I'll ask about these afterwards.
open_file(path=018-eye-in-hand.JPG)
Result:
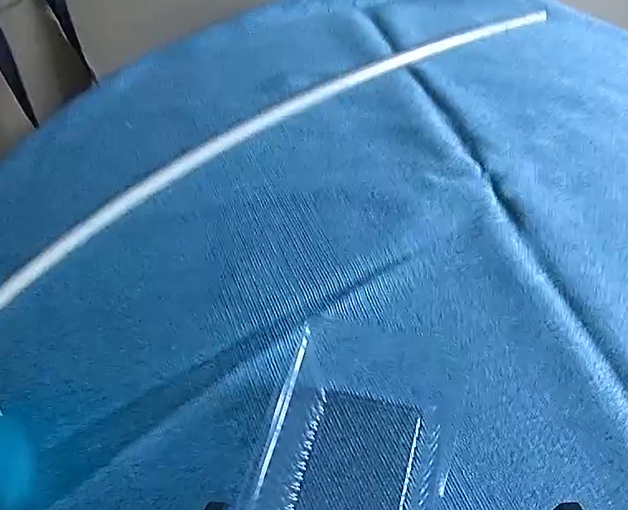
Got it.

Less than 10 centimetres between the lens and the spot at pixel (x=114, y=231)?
no
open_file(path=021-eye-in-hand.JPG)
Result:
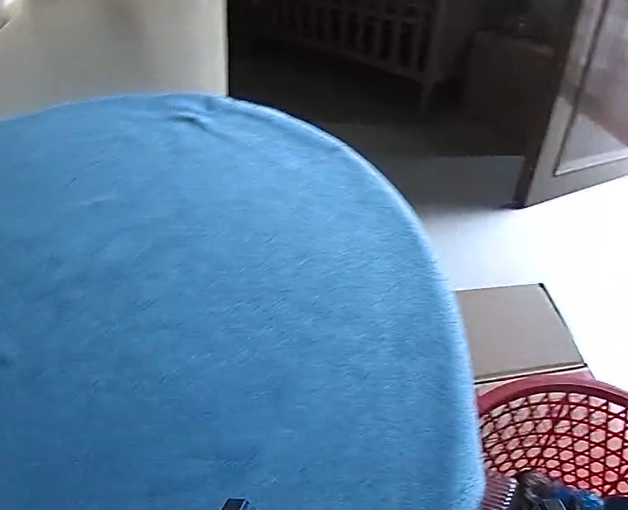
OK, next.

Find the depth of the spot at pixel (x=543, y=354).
51.0 centimetres
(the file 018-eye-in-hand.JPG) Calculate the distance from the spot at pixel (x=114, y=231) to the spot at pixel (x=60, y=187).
6.8 centimetres
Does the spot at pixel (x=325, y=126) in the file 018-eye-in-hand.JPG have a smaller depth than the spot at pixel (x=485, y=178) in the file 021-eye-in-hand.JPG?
yes
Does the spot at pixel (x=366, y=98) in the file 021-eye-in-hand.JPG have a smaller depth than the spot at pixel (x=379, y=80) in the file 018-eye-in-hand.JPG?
no
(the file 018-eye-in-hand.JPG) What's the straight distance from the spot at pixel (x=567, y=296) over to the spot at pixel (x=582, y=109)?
17.3 centimetres
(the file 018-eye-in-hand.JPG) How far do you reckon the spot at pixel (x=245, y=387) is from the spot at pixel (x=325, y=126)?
16.7 centimetres
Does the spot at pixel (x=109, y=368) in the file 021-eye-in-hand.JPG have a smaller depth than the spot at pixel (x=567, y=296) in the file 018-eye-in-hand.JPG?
no
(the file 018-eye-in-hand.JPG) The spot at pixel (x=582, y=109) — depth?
30.8 centimetres
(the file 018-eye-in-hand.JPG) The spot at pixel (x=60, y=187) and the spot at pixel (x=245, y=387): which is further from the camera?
the spot at pixel (x=60, y=187)
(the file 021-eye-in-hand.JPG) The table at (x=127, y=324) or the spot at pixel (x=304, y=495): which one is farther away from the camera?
the table at (x=127, y=324)
